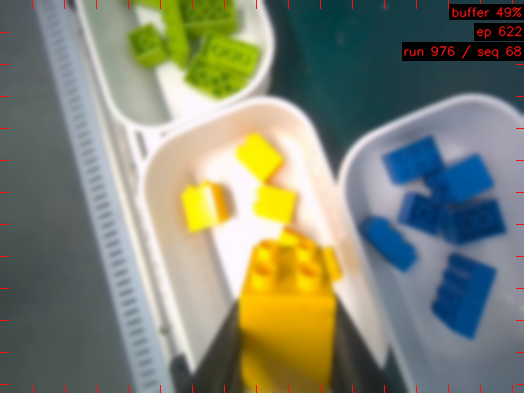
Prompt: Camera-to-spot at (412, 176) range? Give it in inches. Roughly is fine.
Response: approximately 8 in

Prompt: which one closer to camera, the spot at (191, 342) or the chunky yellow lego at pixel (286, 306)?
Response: the chunky yellow lego at pixel (286, 306)

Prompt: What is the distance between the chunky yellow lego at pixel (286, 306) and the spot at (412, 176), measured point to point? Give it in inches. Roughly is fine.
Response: approximately 8 in

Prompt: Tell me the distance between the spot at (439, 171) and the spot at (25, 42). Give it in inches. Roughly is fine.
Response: approximately 20 in

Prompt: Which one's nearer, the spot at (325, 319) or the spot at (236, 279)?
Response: the spot at (325, 319)

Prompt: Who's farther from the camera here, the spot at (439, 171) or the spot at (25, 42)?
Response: the spot at (25, 42)

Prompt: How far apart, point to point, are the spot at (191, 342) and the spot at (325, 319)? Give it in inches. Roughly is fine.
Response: approximately 7 in

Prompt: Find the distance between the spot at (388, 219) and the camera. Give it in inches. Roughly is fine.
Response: approximately 9 in

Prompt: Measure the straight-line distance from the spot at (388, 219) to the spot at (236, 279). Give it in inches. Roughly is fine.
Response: approximately 7 in

